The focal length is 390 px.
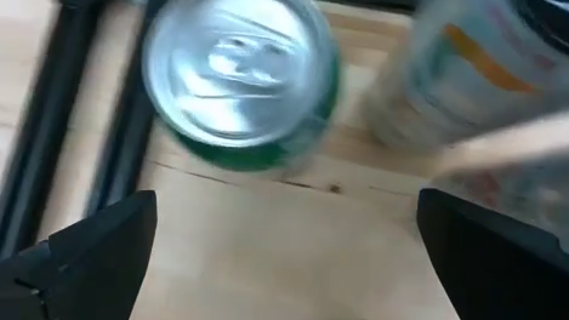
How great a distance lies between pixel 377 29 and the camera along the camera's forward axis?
24.5 centimetres

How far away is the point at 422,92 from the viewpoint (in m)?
0.149

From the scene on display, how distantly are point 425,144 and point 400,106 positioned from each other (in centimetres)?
3.4

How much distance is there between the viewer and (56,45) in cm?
23.7

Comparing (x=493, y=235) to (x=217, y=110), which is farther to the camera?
(x=217, y=110)

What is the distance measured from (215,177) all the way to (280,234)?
0.173ft

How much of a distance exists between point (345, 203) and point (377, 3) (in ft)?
0.392

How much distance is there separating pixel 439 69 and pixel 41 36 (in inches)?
9.83

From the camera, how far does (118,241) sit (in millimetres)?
81

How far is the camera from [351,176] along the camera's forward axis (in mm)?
239

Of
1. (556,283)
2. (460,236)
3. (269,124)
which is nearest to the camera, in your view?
(556,283)

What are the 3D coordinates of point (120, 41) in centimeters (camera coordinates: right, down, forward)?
(-10.7, -7.7, 24.6)

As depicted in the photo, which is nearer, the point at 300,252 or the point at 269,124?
the point at 269,124

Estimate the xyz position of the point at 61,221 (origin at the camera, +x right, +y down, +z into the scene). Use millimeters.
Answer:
(-139, 38, 236)

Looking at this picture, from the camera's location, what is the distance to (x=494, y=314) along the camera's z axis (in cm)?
8.4

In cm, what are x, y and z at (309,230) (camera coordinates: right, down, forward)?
(1.5, 4.2, 23.7)

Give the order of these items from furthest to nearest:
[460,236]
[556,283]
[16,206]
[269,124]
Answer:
1. [16,206]
2. [269,124]
3. [460,236]
4. [556,283]

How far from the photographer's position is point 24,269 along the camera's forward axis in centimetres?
6.1

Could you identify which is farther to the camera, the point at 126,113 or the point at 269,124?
the point at 126,113

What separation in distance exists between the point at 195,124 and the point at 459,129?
9.8 cm

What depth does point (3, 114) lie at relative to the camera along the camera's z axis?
0.246 meters

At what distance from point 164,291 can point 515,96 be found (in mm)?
208

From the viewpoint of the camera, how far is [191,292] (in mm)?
235
